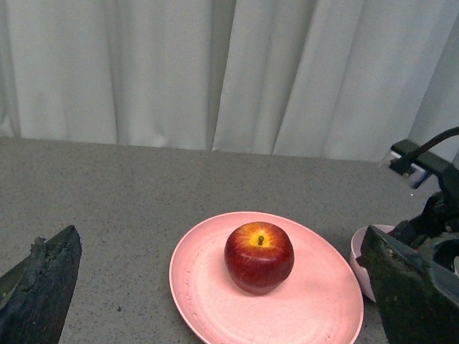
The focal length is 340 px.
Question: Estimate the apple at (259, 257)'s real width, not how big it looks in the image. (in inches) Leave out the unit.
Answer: 3.1

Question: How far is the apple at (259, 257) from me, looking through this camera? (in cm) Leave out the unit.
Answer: 37.0

